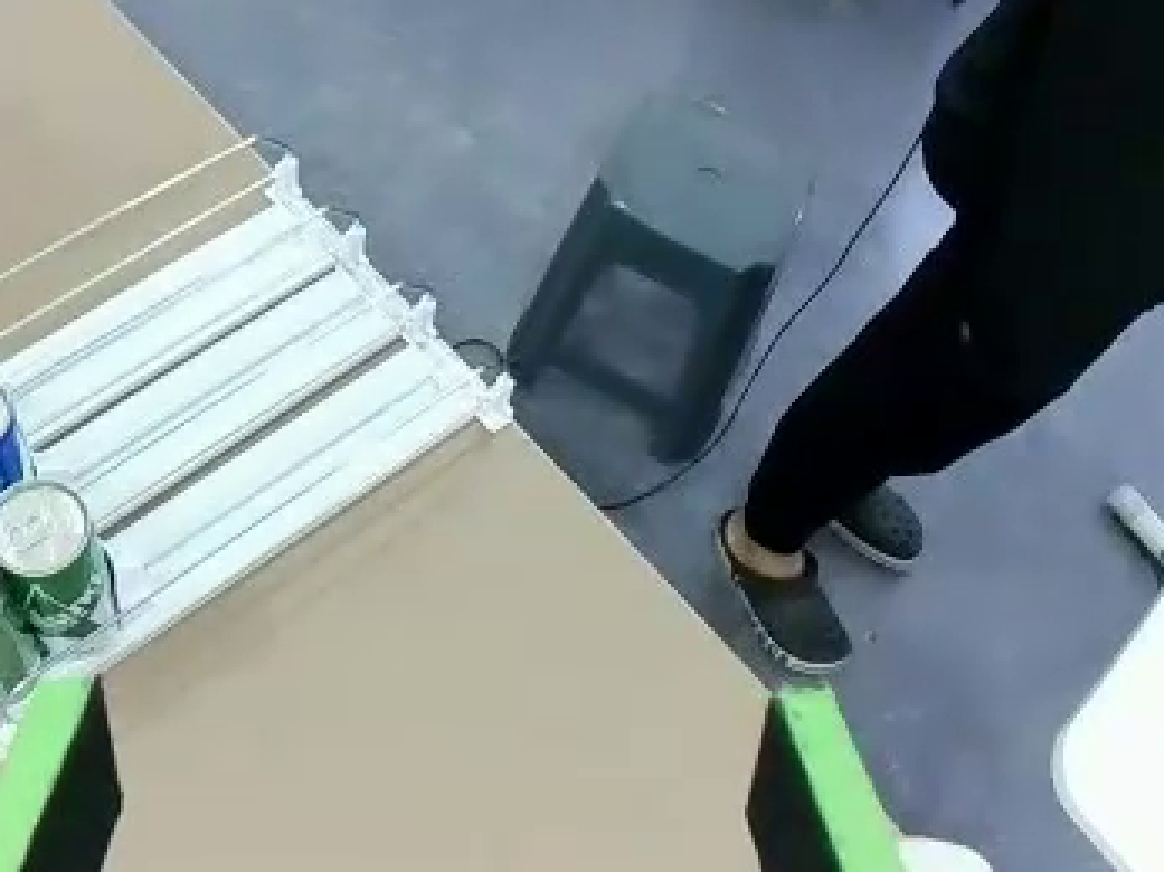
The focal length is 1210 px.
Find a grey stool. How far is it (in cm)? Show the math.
Position in the image: (689, 206)
Opposite edges: (571, 221), (755, 318)
Size in the image = √((755 − 571)² + (318 − 221)²) = 208 px
Actual size ≈ 27.6 cm
Distance from the camera = focal length × actual size / size in the image = 1210 × 27.6 / 208 = 160.6 cm
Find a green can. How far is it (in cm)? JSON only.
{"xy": [38, 531], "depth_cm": 56.0}
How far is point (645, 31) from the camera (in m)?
2.274
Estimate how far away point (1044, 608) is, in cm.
174.6
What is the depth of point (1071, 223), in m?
0.813
